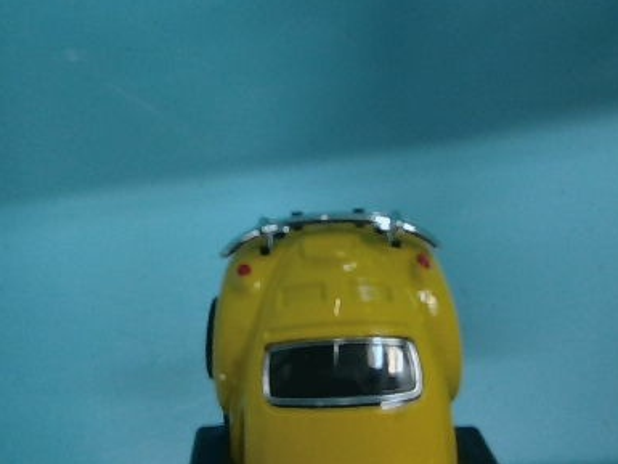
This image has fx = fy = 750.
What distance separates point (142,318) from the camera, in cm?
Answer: It's about 22.9 cm away.
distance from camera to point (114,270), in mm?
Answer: Roughly 227 mm from the viewpoint.
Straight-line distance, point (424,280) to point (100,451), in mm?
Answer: My estimate is 150 mm.
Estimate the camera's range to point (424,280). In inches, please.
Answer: It's 5.5 in away.
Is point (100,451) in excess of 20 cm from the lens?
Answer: Yes.
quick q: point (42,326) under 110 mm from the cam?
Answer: No.
